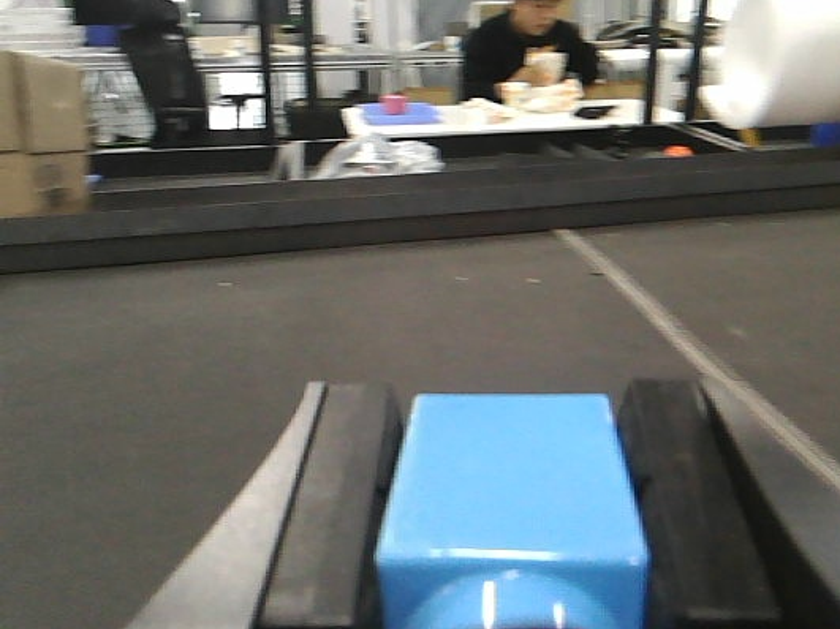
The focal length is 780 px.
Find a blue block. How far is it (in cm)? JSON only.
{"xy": [510, 497], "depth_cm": 8.7}
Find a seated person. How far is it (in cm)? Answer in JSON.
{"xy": [530, 29], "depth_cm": 251.3}
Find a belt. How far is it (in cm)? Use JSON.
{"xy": [317, 331], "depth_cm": 84.2}
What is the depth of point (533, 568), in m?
0.078
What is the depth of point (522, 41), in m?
2.545
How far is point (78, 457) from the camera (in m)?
0.624
